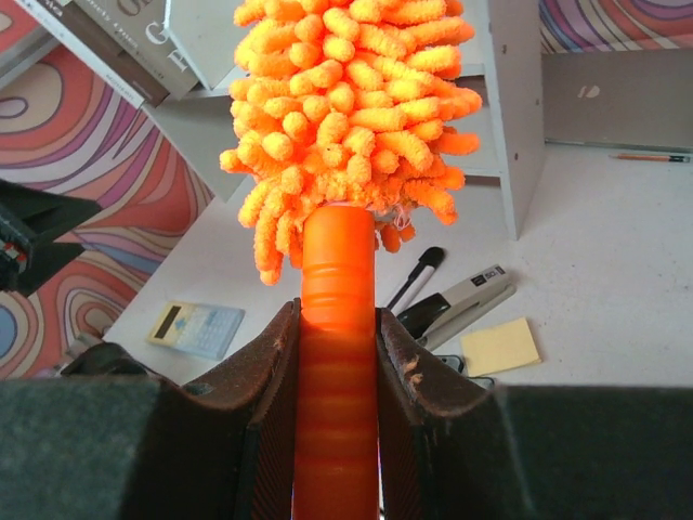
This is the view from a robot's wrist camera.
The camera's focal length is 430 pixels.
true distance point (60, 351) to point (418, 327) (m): 0.664
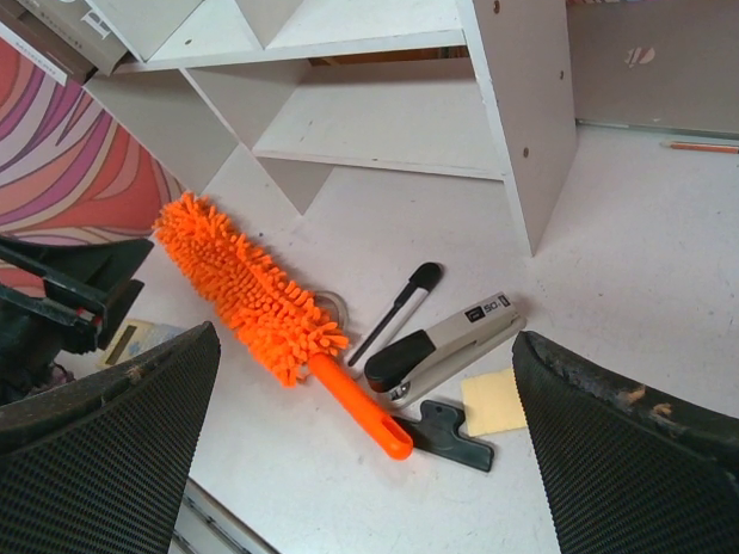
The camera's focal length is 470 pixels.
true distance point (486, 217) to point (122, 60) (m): 0.430
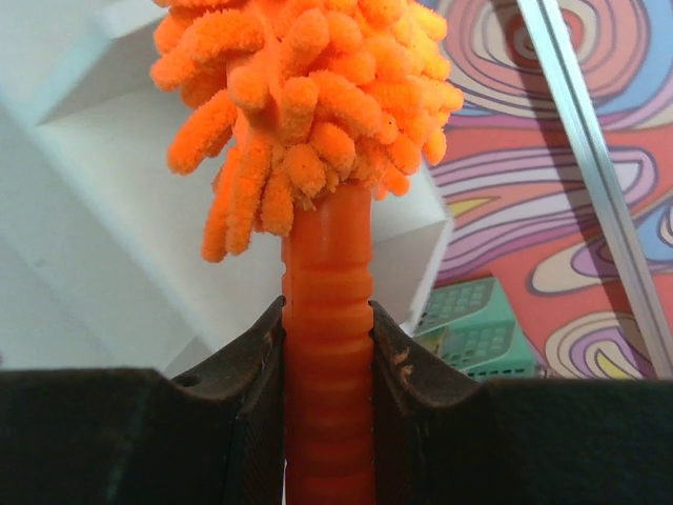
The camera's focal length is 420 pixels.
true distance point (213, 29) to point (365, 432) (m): 0.102
